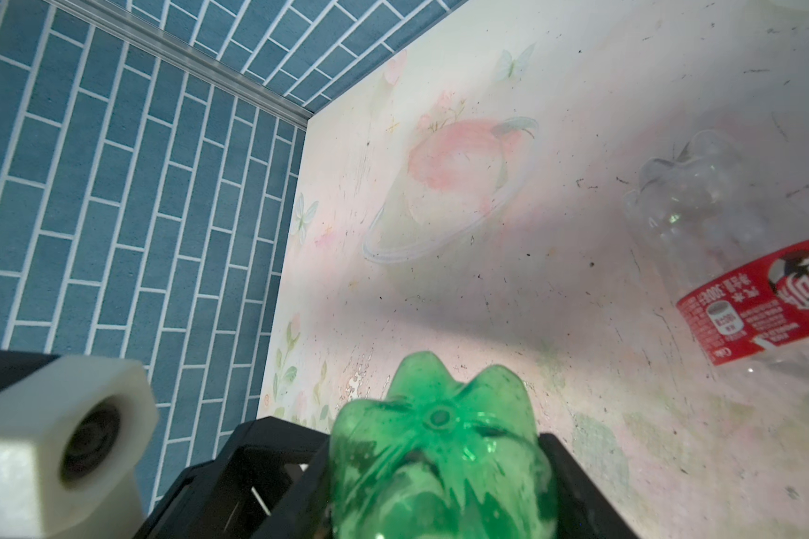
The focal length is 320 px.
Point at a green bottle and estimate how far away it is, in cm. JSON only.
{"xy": [409, 451], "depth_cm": 7.3}
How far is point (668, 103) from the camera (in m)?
0.218
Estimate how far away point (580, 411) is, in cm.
22.4
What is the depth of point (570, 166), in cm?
25.9
